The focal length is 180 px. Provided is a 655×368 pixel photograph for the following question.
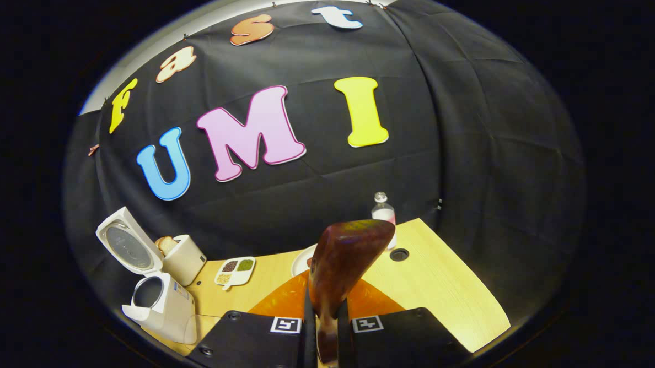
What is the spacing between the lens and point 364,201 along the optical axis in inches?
27.43

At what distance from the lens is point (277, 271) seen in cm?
49.2

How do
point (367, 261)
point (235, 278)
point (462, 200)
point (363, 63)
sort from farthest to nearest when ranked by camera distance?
point (462, 200), point (363, 63), point (235, 278), point (367, 261)

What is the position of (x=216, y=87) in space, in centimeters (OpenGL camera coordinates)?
(-42.3, 43.4, -48.8)

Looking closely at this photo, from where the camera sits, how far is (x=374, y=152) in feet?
2.12

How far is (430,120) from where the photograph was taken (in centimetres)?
63.5

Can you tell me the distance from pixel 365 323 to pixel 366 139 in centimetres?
64.2

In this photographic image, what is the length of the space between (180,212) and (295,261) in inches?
23.51

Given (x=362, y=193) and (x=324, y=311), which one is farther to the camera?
(x=362, y=193)

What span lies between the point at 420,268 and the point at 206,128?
86.8cm

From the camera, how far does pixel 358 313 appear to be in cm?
7.1

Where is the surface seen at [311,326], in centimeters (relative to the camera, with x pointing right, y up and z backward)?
(-0.8, -7.9, -5.9)

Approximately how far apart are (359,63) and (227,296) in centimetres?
105.0

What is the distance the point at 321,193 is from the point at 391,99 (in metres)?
0.50

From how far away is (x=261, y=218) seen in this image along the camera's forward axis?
0.66 metres

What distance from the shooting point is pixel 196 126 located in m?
0.52

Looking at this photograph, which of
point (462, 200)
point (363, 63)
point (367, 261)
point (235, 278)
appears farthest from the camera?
point (462, 200)

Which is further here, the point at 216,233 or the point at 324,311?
the point at 216,233

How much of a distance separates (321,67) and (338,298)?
728mm

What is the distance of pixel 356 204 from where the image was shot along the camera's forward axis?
697mm

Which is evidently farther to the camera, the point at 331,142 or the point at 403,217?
the point at 403,217

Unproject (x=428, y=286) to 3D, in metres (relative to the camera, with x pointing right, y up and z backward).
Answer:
(0.237, -0.265, -0.297)

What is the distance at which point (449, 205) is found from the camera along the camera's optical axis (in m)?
0.70
